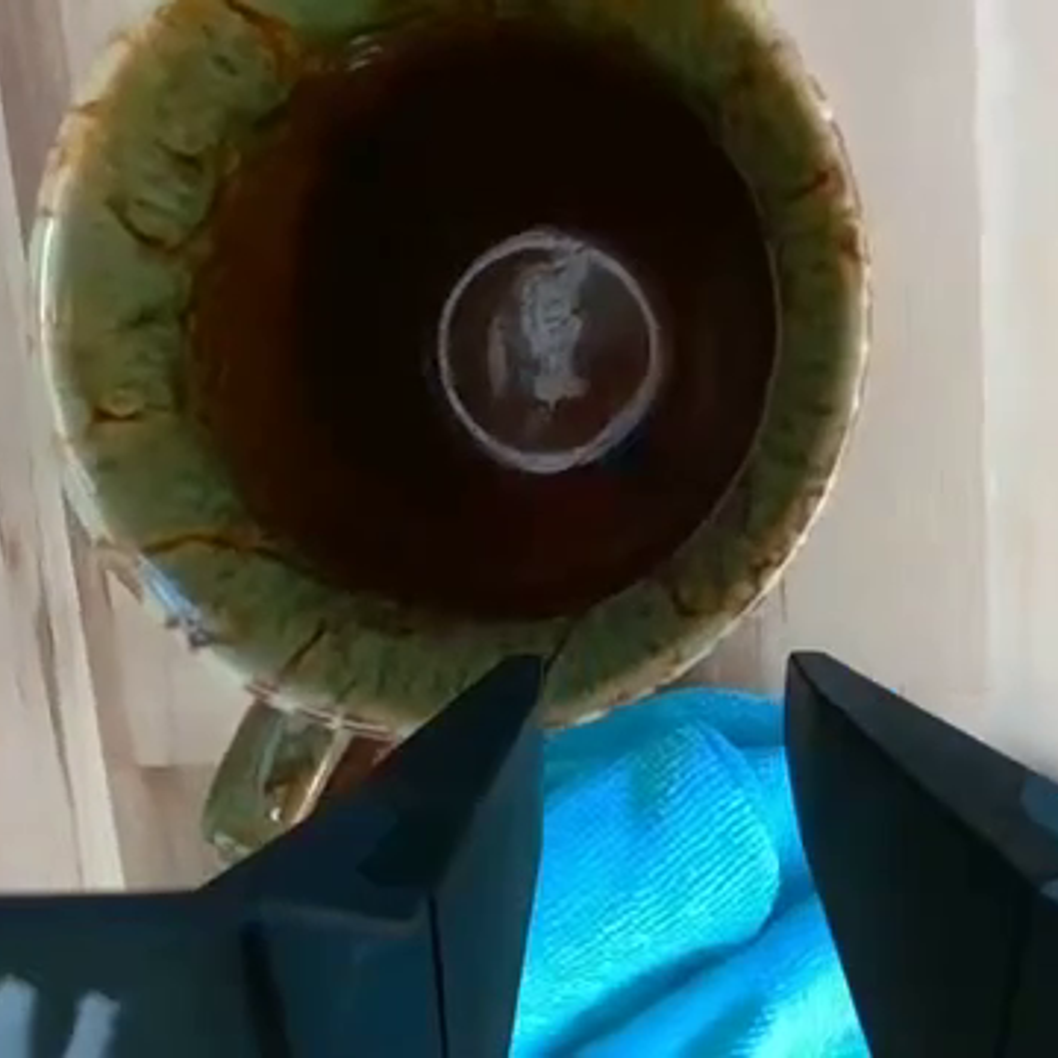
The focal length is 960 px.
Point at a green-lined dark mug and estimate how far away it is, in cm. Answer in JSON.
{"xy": [454, 251], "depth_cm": 20.3}
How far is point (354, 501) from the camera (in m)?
0.17
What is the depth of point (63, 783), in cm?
24.9
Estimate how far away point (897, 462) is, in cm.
22.1
